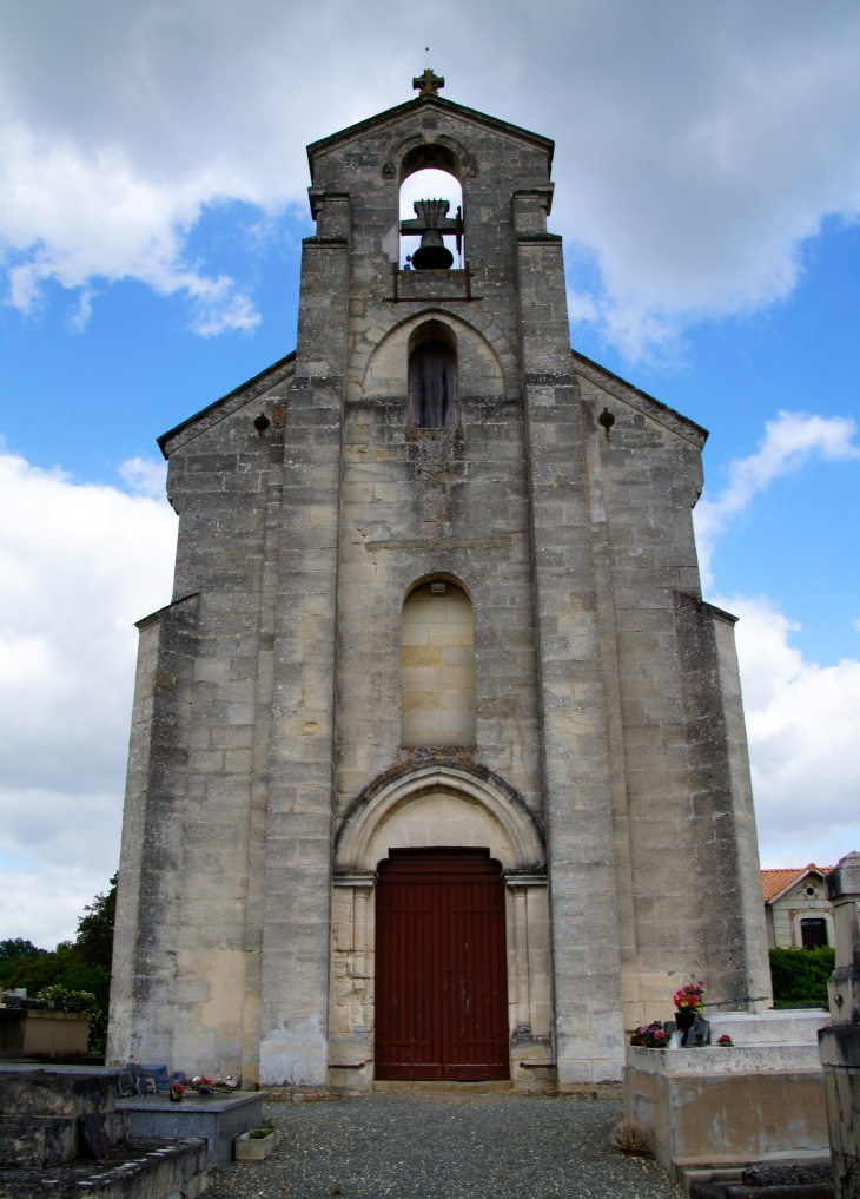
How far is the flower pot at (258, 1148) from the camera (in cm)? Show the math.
Edge pixels: (233, 1145), (277, 1145)
Physical size ≈ 31.9 cm
Size in pixels = 277 − 233 = 44 px
Focal length ≈ 1030 px
Distance from the camera = focal length × physical size / size in pixels = 1030 × 31.9 / 44 = 746.8 cm
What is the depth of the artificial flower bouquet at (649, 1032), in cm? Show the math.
Edge pixels: (630, 1037), (668, 1037)
Physical size ≈ 30.3 cm
Size in pixels = 668 − 630 = 38 px
Distance from the camera = focal length × physical size / size in pixels = 1030 × 30.3 / 38 = 821.3 cm
